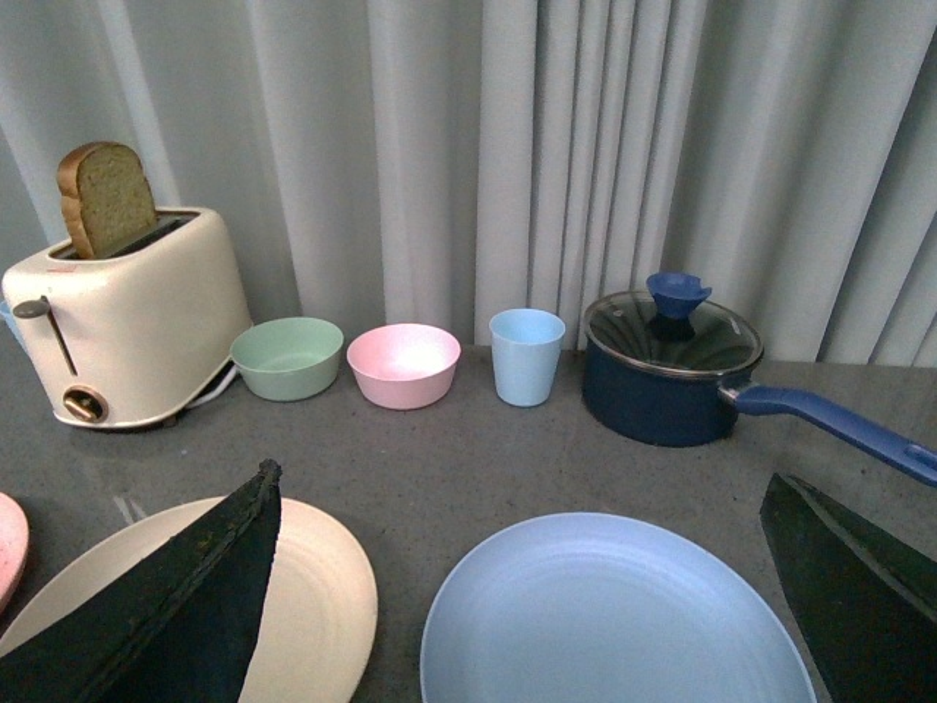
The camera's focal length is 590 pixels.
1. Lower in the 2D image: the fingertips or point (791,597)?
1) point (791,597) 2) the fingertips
1)
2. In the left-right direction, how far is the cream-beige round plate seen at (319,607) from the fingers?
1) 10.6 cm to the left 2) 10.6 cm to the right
1)
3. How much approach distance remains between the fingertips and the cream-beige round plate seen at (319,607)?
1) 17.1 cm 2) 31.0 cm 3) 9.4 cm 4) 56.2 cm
1)
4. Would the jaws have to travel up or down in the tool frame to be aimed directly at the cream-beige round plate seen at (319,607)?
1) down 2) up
1)
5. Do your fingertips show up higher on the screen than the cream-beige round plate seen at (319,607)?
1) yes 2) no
1)
